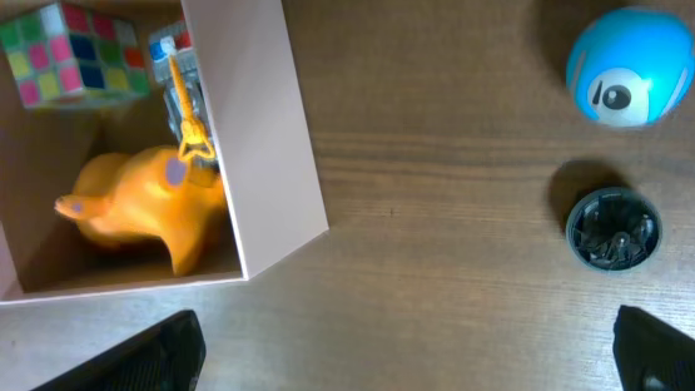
Taking the gripper as zero, is the cube at 70,46's sideways error toward the camera's right or left? left
To place a caption next to the gripped orange toy at 148,196 inside the gap between the gripped orange toy at 148,196 and the gripper, should it sit to the right or left of the gripped orange toy at 148,196? right
If the camera panned left, would the cube at 70,46's distance from the centre of the view grow? no
In the camera's view, which direction should the gripper travel to get farther from the gripped orange toy at 148,196, right or left? right
